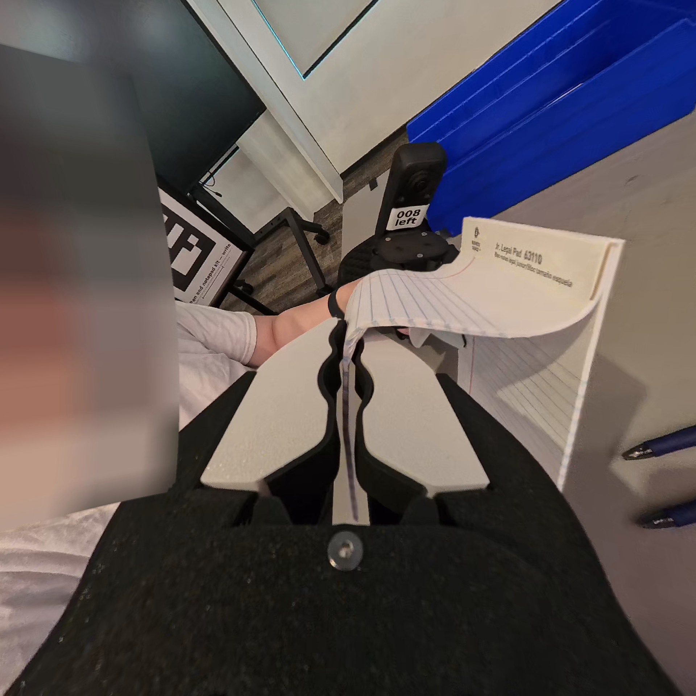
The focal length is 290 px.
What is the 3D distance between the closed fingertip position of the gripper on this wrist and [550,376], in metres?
0.09

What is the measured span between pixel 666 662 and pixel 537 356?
20.9 centimetres

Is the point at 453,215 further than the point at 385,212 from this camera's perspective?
Yes

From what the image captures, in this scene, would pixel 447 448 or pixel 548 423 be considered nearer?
pixel 447 448

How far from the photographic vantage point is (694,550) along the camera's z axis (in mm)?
181

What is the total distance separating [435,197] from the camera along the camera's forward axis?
382 mm

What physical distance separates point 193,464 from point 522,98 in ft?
2.12

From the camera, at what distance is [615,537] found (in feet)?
0.67

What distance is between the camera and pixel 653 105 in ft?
1.00

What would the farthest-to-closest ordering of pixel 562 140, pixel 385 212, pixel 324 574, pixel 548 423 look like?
pixel 562 140 > pixel 385 212 > pixel 548 423 > pixel 324 574

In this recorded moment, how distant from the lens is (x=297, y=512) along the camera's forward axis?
13.90 inches

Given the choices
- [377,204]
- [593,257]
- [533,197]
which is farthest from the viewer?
[377,204]

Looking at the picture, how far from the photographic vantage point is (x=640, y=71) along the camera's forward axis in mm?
279

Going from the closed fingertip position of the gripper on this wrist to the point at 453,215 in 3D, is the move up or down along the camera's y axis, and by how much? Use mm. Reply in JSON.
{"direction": "up", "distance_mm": 175}

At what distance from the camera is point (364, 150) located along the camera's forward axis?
8.492 feet

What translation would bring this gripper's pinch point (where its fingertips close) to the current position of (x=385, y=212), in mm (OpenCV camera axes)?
(38, -125, 149)

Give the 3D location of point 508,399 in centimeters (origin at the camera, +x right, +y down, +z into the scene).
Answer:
(7.9, 2.5, 14.3)

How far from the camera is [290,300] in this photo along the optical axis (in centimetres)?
225.4

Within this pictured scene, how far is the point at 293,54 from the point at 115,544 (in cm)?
303.7

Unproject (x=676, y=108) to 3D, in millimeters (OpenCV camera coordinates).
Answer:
(348, -254, 309)

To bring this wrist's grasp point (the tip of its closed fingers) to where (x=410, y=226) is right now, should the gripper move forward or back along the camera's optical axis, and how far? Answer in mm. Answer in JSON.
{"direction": "forward", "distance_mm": 169}

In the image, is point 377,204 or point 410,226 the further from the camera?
point 377,204

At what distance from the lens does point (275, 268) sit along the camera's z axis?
8.981 ft

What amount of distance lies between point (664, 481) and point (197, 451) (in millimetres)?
295

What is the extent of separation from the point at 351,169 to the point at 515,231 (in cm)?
306.7

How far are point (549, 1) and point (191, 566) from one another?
127.23 inches

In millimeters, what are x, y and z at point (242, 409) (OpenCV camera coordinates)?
(-29, 17, 80)
